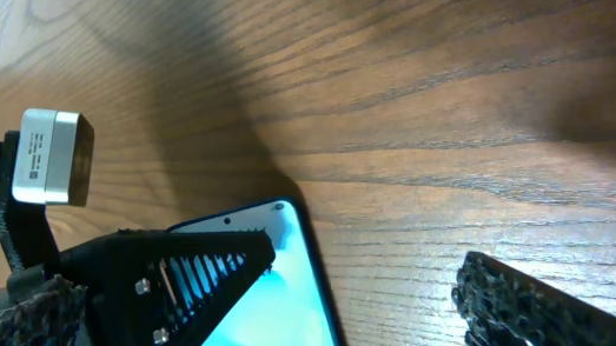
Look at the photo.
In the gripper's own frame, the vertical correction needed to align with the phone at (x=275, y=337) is 10.5 cm down.
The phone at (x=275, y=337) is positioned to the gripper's right.
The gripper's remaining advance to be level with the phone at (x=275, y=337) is 7.9 cm.
